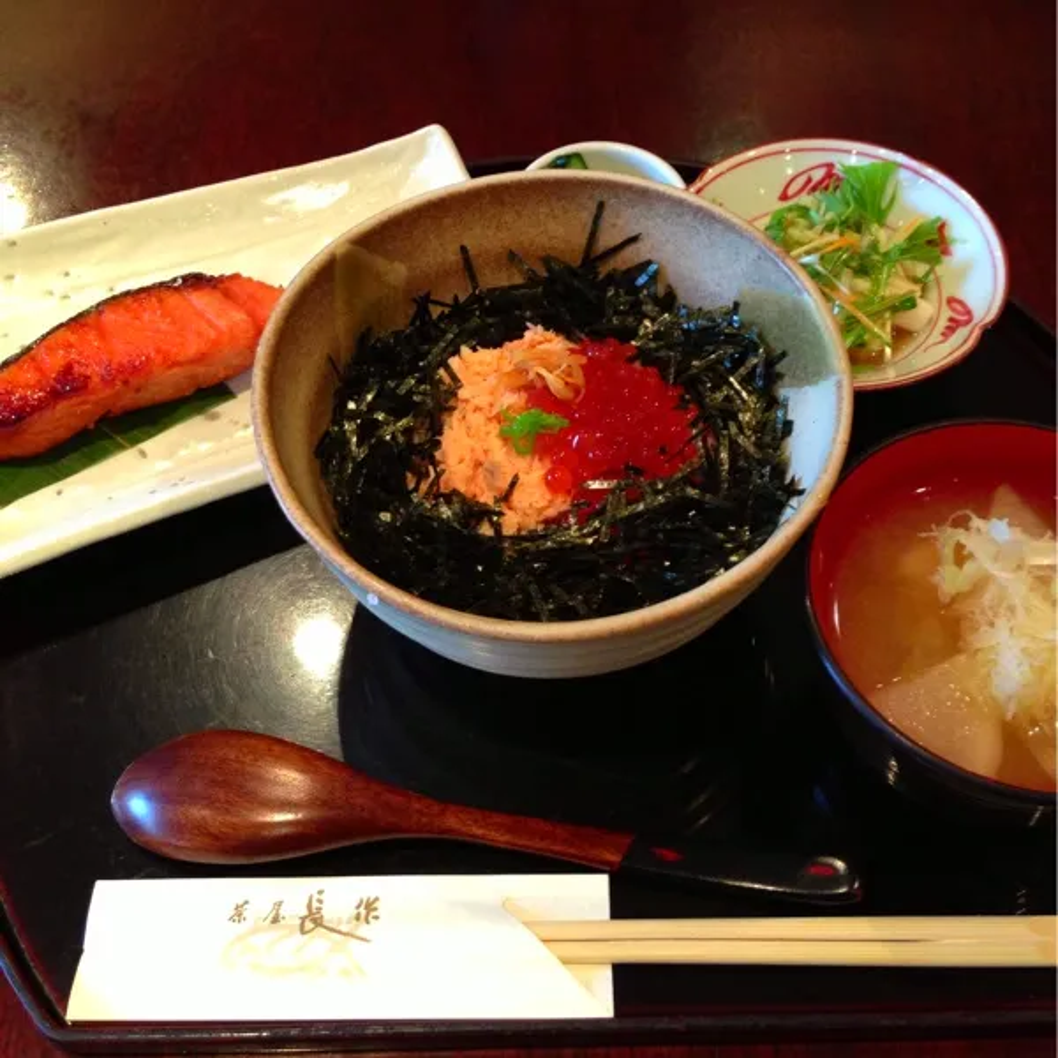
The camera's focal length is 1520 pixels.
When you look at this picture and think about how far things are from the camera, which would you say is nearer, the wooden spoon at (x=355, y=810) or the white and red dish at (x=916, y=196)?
The wooden spoon
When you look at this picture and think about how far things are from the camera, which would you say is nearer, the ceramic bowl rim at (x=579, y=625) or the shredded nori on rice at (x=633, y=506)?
The ceramic bowl rim
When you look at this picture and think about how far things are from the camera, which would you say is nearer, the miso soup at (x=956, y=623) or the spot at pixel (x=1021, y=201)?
The miso soup at (x=956, y=623)
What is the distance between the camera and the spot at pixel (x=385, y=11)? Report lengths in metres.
0.685 metres
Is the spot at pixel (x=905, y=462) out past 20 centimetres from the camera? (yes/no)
Yes
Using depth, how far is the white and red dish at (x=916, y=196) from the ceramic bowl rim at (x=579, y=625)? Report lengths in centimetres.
25.6 centimetres
